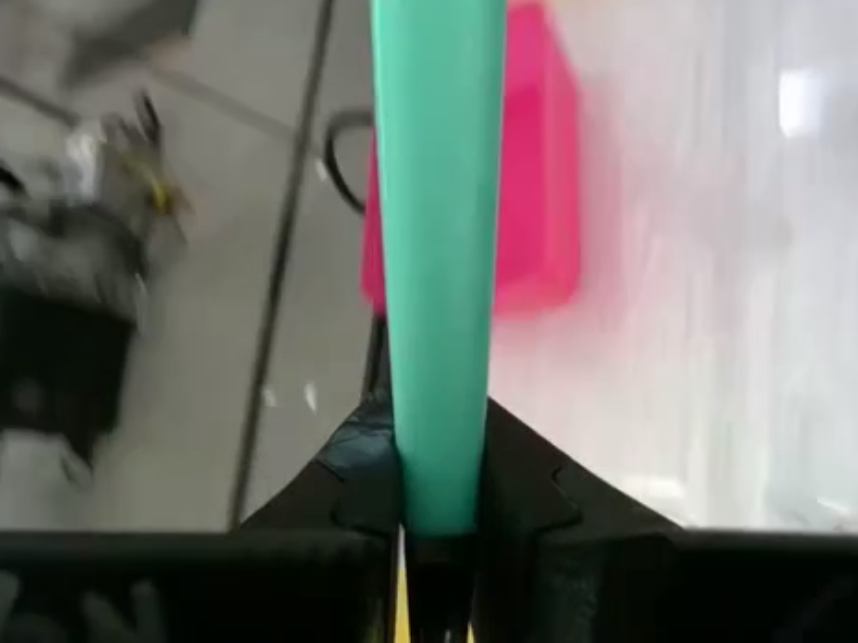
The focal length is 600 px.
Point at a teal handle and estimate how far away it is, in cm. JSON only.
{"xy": [439, 15], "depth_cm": 5.6}
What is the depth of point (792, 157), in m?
0.305
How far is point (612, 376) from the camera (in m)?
0.335
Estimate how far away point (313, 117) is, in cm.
195.8
